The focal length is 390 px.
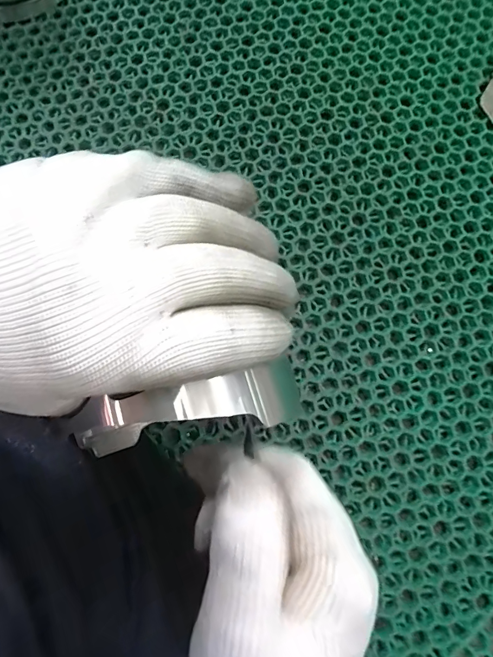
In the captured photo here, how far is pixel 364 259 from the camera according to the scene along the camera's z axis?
11.13 inches

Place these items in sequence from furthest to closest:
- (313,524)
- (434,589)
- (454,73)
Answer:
(454,73) → (434,589) → (313,524)

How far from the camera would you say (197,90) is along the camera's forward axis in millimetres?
282

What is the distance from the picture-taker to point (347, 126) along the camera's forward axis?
0.299 metres

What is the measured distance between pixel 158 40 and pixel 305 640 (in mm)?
358

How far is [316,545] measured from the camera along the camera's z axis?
13.8 cm

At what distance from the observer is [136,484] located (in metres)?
0.317

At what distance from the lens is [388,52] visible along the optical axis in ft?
1.038

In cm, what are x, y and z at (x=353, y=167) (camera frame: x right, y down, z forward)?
(6.7, -11.3, 29.4)

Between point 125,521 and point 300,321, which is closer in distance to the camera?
point 300,321

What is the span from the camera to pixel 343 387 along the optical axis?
26.5 cm

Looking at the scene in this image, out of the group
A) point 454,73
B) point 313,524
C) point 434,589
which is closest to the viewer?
point 313,524

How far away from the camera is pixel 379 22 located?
32.0cm

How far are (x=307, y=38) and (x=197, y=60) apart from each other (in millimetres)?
85

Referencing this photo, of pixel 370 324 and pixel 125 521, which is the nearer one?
pixel 370 324

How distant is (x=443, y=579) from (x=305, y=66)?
1.135ft

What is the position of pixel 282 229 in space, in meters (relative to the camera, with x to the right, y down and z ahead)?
(0.019, -0.068, 0.277)

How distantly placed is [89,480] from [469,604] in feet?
0.852

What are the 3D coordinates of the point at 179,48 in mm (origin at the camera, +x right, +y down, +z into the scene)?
(-55, -209, 285)

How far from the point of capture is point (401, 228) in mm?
291

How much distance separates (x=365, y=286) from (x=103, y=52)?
25.5 centimetres

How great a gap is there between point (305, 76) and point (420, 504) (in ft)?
0.975

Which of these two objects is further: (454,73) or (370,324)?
(454,73)
